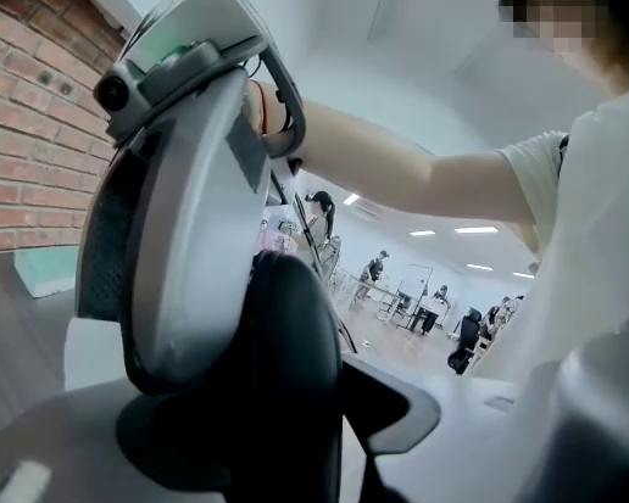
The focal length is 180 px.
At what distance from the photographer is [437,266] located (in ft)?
15.061

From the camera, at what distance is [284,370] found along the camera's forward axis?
69mm

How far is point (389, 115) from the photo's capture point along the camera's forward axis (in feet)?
4.459

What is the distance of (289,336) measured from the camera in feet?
0.244

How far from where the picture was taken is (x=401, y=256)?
4.768m

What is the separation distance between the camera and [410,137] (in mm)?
1388

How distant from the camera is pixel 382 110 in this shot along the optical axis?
4.434ft

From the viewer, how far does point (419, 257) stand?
15.607ft

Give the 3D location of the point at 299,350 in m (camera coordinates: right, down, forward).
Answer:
(-0.006, 0.043, 0.073)

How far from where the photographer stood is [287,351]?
0.072 m
